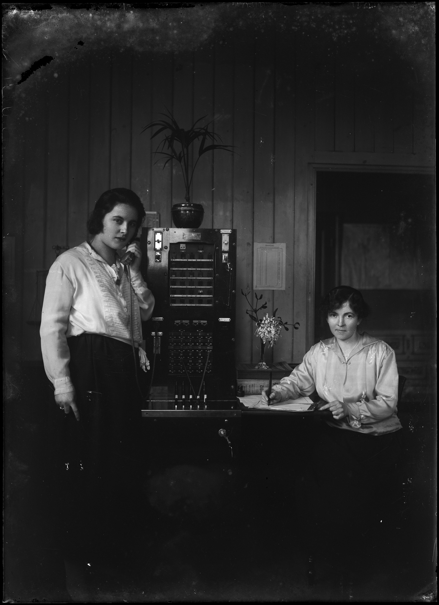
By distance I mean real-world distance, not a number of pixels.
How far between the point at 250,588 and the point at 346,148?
2.68 metres

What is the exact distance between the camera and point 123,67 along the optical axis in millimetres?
2438

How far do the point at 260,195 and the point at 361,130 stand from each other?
0.76m

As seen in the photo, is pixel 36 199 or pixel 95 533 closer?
pixel 95 533

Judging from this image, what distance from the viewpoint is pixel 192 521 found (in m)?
2.20

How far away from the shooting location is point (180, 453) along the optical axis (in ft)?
7.51

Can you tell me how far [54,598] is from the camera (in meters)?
2.07

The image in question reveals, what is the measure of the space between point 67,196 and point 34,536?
1.88 meters

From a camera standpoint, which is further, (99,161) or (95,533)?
(99,161)

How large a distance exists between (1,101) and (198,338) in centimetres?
161

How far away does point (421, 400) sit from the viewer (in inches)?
89.7

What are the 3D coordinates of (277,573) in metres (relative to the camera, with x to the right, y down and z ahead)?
(0.28, 1.28, 2.12)

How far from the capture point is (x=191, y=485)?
7.48ft

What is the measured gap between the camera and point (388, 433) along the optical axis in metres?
2.21

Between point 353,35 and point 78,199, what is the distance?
182 cm

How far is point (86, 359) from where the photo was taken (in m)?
2.19

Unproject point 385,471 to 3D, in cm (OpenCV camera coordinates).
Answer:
(82, 84, 223)

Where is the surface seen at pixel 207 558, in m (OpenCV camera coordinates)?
(-0.06, 1.21, 2.13)

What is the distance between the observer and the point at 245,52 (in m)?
2.28

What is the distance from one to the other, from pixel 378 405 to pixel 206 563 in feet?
3.66

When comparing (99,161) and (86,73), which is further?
(99,161)
